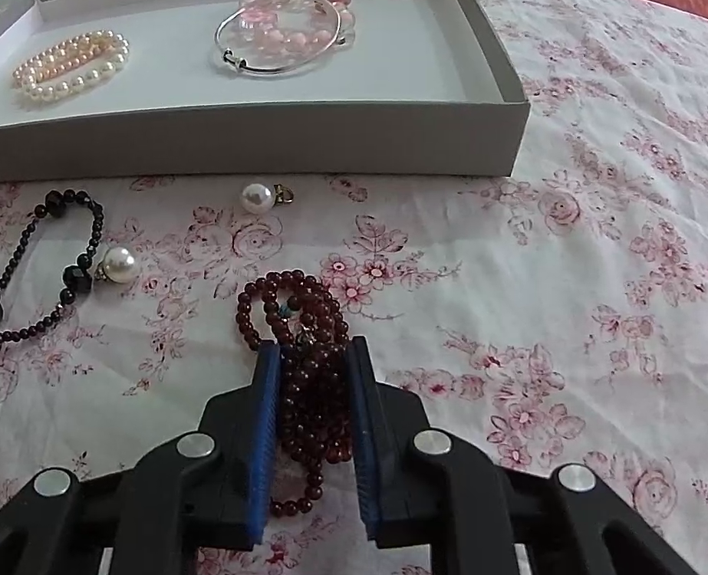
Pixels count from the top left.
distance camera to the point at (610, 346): 5.4 inches
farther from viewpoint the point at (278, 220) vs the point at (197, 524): The point at (278, 220)
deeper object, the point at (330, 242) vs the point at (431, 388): The point at (330, 242)
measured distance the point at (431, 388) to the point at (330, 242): 2.4 inches
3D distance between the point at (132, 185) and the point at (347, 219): 3.5 inches
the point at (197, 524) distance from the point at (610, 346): 5.1 inches
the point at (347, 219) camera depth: 6.5 inches
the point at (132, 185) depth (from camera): 6.9 inches
